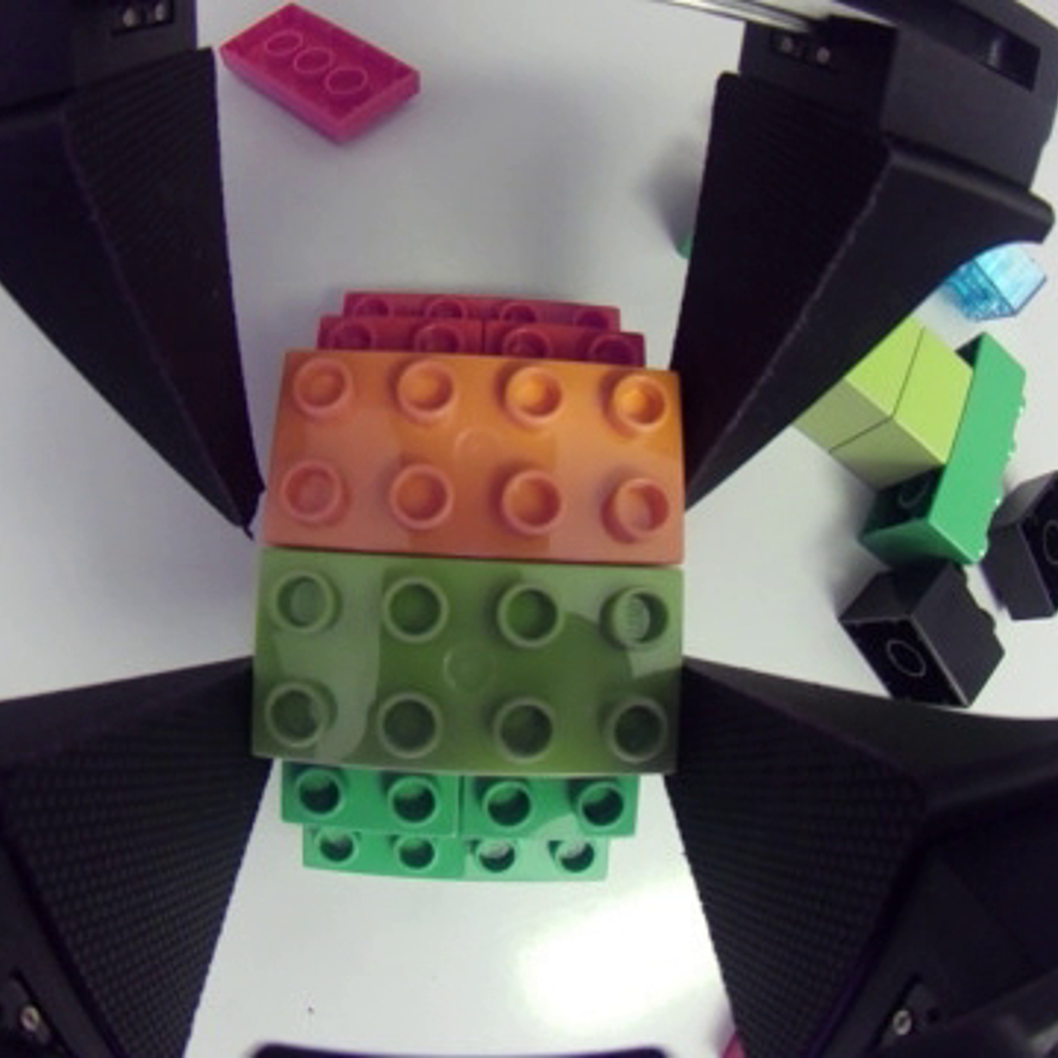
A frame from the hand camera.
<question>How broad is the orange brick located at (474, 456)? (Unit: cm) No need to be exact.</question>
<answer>Roughly 3 centimeters.</answer>
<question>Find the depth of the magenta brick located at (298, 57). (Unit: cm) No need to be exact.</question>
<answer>Roughly 17 centimeters.</answer>
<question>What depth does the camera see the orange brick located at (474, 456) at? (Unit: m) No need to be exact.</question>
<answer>Roughly 0.11 meters.</answer>
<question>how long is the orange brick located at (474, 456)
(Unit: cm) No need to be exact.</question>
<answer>Roughly 7 centimeters.</answer>
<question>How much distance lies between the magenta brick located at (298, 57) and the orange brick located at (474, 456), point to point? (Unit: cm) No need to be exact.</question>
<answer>Roughly 15 centimeters.</answer>
